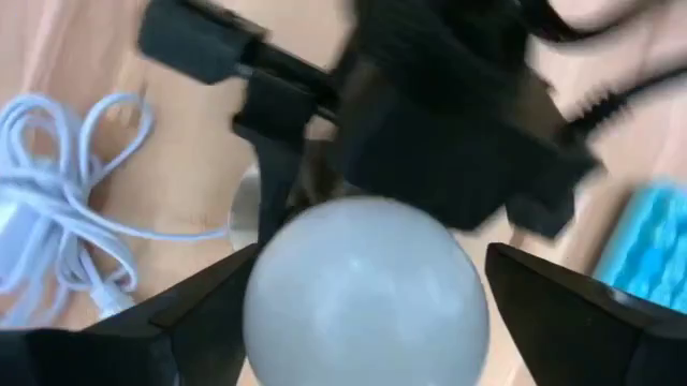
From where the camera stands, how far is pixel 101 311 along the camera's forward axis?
19.7cm

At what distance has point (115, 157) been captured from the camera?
0.636 ft

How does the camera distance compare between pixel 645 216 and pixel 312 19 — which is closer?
pixel 312 19

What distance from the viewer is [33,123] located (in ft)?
0.605

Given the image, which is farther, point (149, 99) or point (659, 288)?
point (659, 288)

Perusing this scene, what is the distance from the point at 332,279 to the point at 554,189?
0.052 metres

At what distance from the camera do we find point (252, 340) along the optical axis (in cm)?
7.8

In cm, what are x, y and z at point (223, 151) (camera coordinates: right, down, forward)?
(-7.2, -2.6, 20.2)

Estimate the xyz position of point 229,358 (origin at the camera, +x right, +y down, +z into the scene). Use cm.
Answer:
(-2.7, 3.8, 8.0)

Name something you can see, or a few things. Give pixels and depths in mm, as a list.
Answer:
- lightbulb (365, 290): 71 mm

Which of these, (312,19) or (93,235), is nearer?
(93,235)

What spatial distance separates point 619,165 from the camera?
24.3 centimetres

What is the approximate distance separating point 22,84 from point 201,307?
0.204 metres

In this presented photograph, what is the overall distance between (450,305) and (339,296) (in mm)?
24

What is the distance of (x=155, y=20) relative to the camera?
10.0cm

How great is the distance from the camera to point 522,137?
0.070 m

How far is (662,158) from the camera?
9.73 inches
